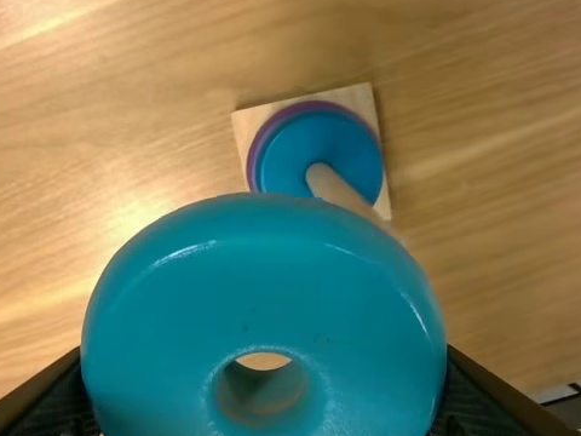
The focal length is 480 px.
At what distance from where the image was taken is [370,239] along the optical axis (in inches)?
2.92

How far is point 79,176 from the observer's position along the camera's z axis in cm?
29.9

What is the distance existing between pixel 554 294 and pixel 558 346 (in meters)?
0.040

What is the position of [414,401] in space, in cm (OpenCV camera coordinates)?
(2.0, 3.0, 7.8)

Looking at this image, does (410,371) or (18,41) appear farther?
(18,41)

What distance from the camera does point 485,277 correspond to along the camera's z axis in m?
0.328

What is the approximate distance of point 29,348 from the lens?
0.326 m

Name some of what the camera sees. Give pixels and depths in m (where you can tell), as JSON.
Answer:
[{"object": "light blue ring", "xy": [257, 273]}, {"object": "peg", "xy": [332, 184], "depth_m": 0.218}]

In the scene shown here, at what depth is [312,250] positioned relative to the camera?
0.070m

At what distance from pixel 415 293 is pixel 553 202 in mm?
287

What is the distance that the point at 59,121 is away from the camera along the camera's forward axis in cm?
29.0

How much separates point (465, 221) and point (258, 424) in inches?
10.47

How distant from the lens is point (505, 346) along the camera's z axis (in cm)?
34.1

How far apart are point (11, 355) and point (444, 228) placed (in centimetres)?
31.6

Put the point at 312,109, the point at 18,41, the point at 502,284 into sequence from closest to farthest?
1. the point at 312,109
2. the point at 18,41
3. the point at 502,284

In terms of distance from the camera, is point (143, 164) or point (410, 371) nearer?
point (410, 371)

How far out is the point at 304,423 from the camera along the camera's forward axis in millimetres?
80

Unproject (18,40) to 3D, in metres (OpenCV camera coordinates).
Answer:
(-0.167, -0.109, 0.277)
